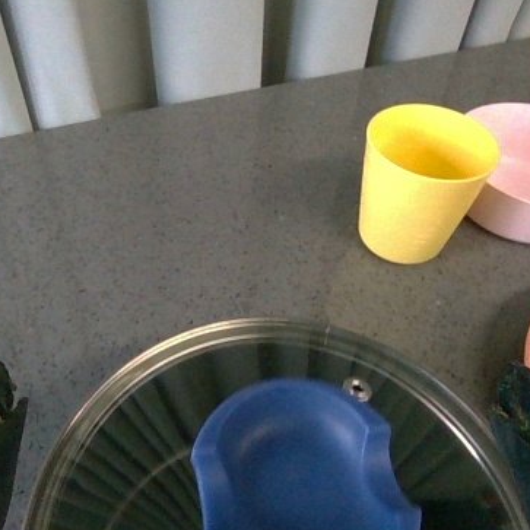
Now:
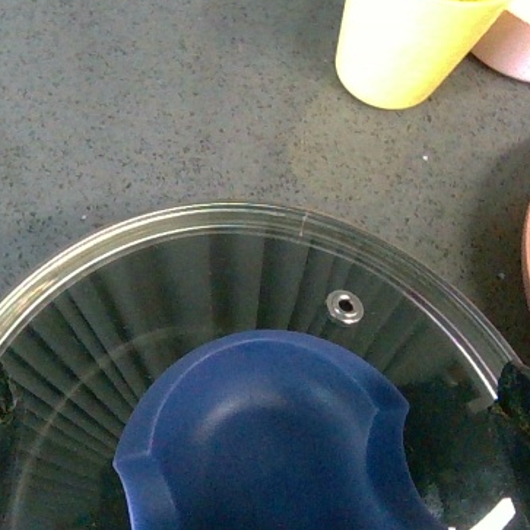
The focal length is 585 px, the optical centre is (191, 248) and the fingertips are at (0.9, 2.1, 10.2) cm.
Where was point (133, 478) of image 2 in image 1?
[203, 465]
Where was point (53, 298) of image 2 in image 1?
[125, 398]
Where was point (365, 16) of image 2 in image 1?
[376, 192]
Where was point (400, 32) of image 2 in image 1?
[403, 203]
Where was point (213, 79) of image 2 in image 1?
[260, 241]
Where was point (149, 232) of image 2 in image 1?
[205, 340]
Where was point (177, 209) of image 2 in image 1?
[227, 323]
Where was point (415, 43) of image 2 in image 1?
[416, 210]
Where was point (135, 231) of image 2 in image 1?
[193, 340]
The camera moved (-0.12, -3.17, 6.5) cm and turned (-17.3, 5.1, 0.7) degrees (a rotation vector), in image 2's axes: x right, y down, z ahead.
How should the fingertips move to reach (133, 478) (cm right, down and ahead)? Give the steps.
In image 1: (203, 465)
Lens distortion: small
Without the rotation = (203, 465) rotated by (17.3, -5.1, -0.7) degrees = (153, 279)
Shift in y = 279 - 478 = -199 px
Pixels from centre = 279 - 248 = 31 px
Depth = (focal length * move down - pixels from centre * move ahead) / shift = (585 * (-3.17) - 31 * 6.5) / (-199) = (-1854.45 - 201.5) / (-199) = -2055.95 / (-199) = 10.3 cm
Right of the camera = (x - centre x) * depth / focal length = (133 - 191) * 10.3 / 585 = -1.0 cm
Down from the camera = (y - centre y) * depth / focal length = (478 - 248) * 10.3 / 585 = 4.0 cm
From the fingertips = (right, down, depth) - fingertips = (-1.0, 4.0, 10.3) - (0.9, 2.1, 10.2) = (-1.9, 1.9, 0.1) cm
Between the fingers? no
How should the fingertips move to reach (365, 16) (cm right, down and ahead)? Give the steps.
In image 1: (376, 192)
Lens distortion: small
Without the rotation = (376, 192) rotated by (17.3, -5.1, -0.7) degrees = (330, 4)
Shift in x = 330 - 365 = -35 px
Pixels from centre = 330 - 191 = 139 px
Depth = (focal length * move right - pixels from centre * move ahead) / shift = (585 * (-0.12) - 139 * 6.5) / (-35) = (-70.2 - 903.5) / (-35) = -973.7 / (-35) = 27.8 cm
Right of the camera = (x - centre x) * depth / focal length = (365 - 191) * 27.8 / 585 = 8.3 cm
Down from the camera = (y - centre y) * depth / focal length = (16 - 248) * 27.8 / 585 = -11.0 cm
From the fingertips = (right, down, depth) - fingertips = (8.3, -11.0, 27.8) - (0.9, 2.1, 10.2) = (7.4, -13.1, 17.6) cm
Between the fingers? no
